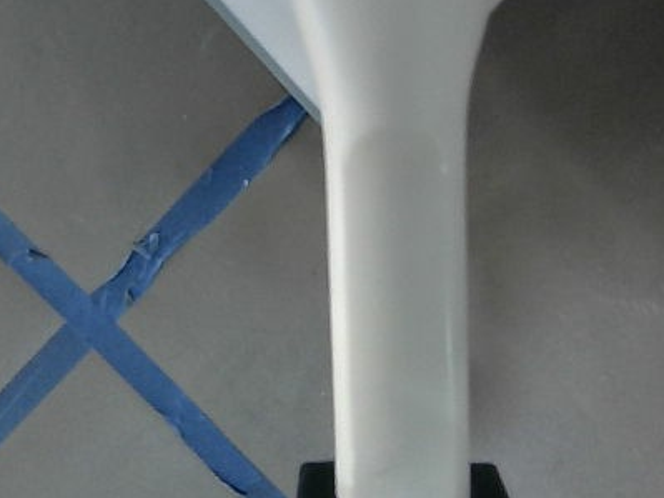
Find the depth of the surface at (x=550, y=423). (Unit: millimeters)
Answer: 189
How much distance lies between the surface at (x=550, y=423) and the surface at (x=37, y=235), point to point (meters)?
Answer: 0.135
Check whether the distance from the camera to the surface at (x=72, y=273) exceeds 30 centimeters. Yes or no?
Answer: no
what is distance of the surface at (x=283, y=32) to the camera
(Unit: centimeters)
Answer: 17.0
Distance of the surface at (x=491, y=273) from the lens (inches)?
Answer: 7.1
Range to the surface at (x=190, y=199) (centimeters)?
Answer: 18.7
